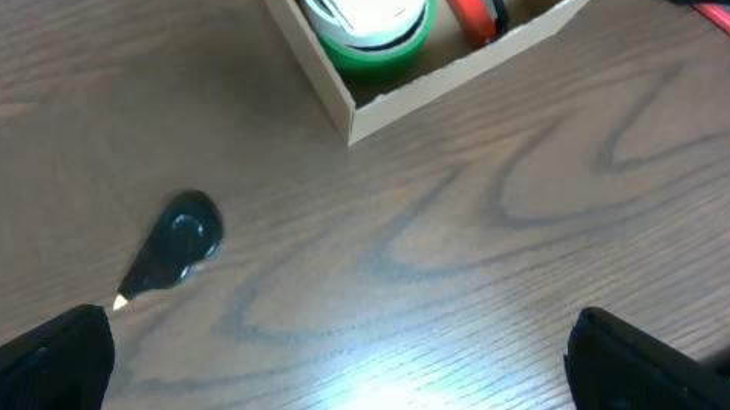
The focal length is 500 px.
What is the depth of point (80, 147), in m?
0.381
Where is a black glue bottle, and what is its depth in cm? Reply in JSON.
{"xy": [182, 239], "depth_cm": 35.3}
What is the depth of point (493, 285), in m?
0.359
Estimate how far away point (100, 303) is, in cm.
35.9
